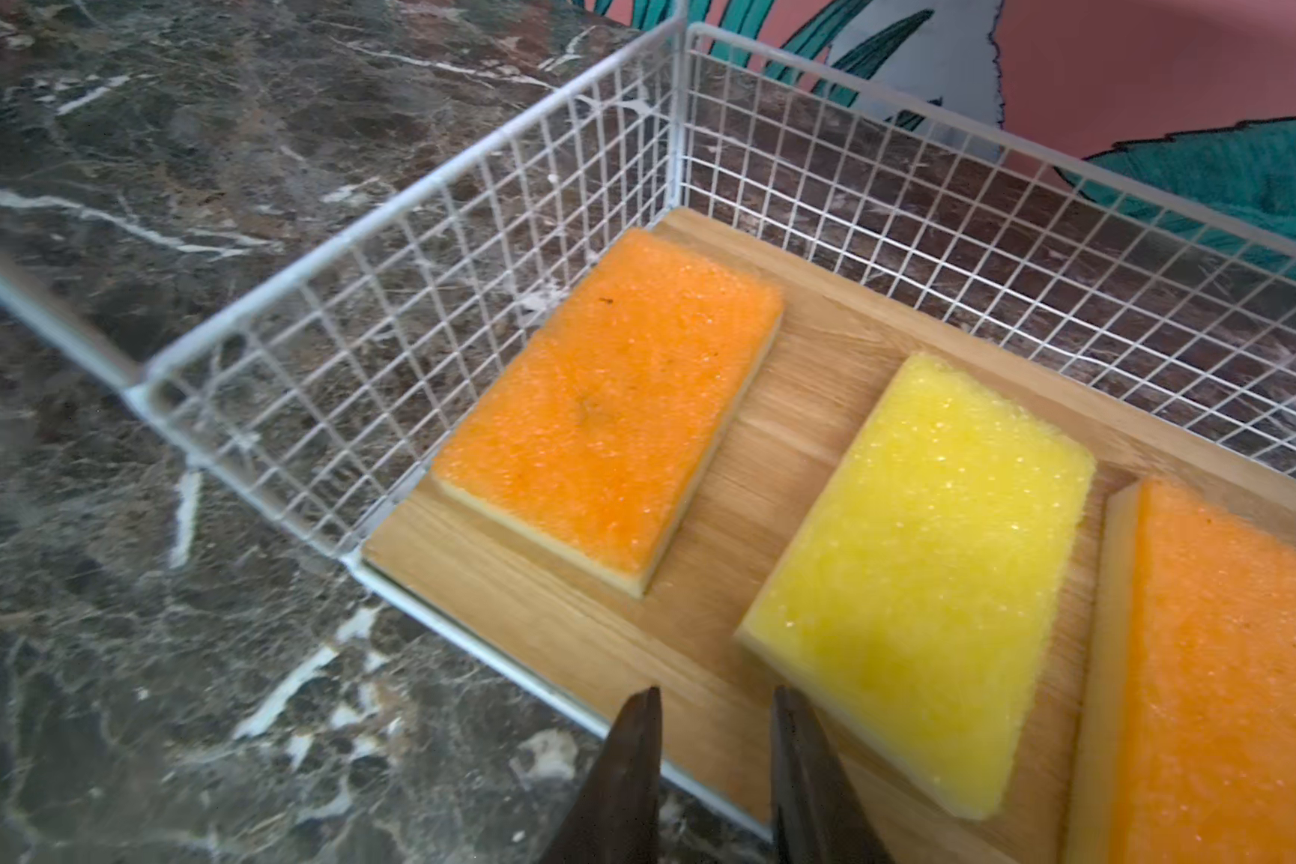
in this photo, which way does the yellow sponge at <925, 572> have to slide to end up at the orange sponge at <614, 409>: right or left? Left.
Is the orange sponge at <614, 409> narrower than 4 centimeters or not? No.
